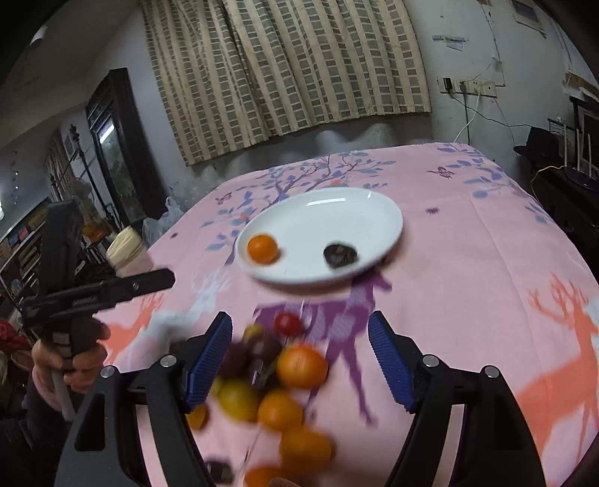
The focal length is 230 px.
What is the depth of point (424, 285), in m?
0.229
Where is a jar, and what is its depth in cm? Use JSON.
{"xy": [127, 256], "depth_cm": 34.5}
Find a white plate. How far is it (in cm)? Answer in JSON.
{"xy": [362, 218], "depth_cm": 36.7}
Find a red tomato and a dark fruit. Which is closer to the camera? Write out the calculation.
Red tomato: pixel (288, 323), depth: about 22.3 cm
Dark fruit: pixel (337, 254), depth: about 28.0 cm
Depths: 22.3 < 28.0
Answer: red tomato
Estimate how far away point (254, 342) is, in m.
0.199
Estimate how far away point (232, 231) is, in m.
0.483
